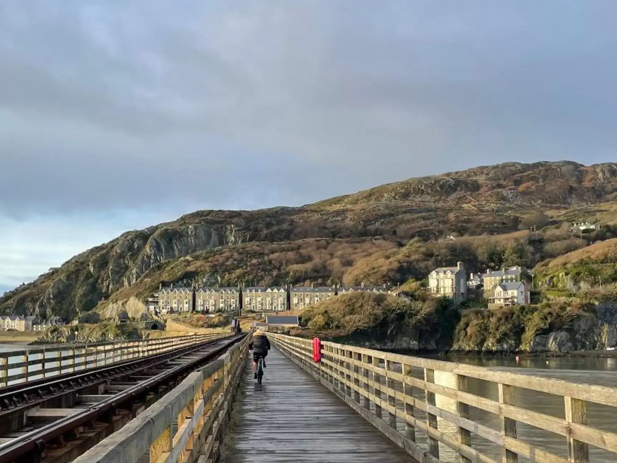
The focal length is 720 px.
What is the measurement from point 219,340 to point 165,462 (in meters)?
38.7

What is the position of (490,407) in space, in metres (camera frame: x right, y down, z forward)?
(1.48, 1.45, 6.00)

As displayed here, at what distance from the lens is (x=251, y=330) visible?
57112 mm

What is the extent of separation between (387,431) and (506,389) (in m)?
4.76

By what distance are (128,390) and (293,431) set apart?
2637 millimetres

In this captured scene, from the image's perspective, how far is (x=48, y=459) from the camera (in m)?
6.19

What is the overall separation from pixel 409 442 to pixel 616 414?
85.8 ft

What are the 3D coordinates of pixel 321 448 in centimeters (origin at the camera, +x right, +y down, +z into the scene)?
(17, 291, 957)

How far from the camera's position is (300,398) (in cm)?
1597

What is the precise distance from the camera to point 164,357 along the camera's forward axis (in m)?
24.6

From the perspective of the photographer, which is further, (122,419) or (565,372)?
(565,372)

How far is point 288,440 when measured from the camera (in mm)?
10190

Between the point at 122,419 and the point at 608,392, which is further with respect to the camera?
the point at 122,419

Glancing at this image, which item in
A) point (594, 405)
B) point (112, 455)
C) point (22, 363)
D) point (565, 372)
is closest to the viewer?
point (112, 455)

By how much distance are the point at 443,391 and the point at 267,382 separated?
14.3m

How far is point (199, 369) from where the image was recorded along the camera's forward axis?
19.9 feet

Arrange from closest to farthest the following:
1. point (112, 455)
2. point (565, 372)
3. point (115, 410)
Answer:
point (112, 455) → point (115, 410) → point (565, 372)

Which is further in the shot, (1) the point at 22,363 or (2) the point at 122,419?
(1) the point at 22,363

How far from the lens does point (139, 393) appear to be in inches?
449

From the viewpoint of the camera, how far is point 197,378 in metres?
5.24

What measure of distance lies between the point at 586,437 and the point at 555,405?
31.3 metres

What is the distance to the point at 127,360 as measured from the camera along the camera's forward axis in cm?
2891

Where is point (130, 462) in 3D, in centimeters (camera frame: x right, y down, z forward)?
(-64, 83, 250)
